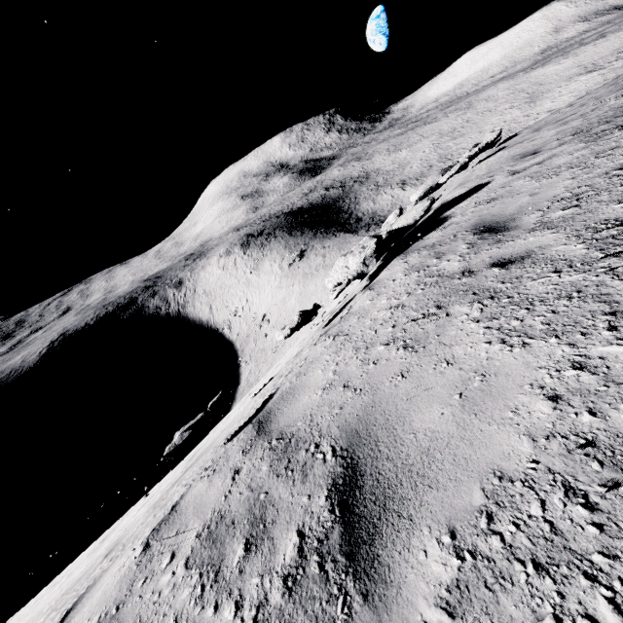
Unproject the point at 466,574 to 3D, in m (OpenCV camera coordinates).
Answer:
(0.62, 1.05, 1.24)

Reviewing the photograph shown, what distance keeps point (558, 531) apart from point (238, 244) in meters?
77.8

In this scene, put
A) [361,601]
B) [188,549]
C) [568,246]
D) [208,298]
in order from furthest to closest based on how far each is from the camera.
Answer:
[208,298] > [568,246] > [188,549] > [361,601]

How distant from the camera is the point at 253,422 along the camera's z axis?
3.41 meters

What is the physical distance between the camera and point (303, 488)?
2.15m

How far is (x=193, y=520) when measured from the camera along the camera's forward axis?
8.13 feet

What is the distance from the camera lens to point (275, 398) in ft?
11.8

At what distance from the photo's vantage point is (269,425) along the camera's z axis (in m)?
3.14

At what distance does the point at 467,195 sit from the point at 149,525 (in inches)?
314

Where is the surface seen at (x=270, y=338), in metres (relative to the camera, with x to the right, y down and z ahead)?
(-6.84, 4.42, 51.47)

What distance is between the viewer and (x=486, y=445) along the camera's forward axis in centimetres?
166

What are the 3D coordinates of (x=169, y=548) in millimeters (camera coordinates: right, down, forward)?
(-1059, 1773, 2330)

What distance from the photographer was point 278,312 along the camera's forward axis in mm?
54750

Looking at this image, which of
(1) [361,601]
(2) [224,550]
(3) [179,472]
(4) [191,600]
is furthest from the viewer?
(3) [179,472]

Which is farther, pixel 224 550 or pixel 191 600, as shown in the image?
pixel 224 550

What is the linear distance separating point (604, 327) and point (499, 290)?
3.42 feet

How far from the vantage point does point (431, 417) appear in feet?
6.69

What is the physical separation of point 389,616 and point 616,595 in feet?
2.58

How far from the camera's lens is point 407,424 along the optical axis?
210 centimetres

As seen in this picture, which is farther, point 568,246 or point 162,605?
point 568,246

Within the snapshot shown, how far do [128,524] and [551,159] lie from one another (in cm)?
980

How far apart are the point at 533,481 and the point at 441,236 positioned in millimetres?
4720

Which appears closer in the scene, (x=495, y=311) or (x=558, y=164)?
(x=495, y=311)
